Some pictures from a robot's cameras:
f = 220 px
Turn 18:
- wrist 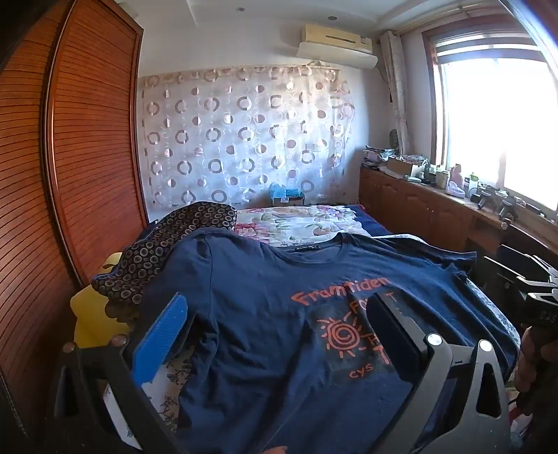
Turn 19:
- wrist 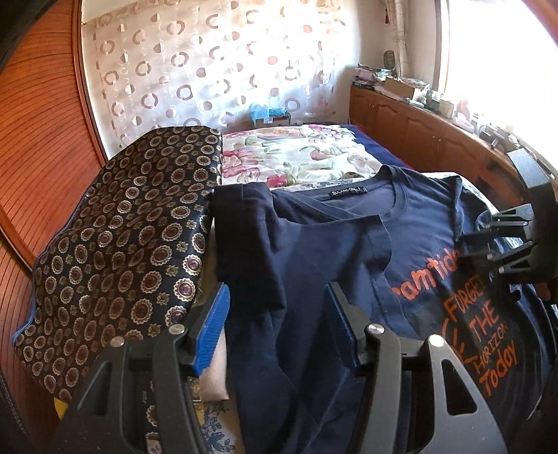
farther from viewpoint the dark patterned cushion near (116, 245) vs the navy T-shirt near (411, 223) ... The navy T-shirt
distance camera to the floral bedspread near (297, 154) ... 3.2 ft
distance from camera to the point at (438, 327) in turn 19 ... 0.5 ft
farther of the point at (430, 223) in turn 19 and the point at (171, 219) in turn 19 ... The point at (430, 223) in turn 19
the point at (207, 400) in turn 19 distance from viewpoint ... 0.4 ft
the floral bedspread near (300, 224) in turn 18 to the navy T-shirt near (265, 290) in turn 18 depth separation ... 3.2 ft
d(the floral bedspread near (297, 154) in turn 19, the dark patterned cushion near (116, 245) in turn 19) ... 3.2 ft
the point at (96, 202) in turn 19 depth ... 0.6 ft
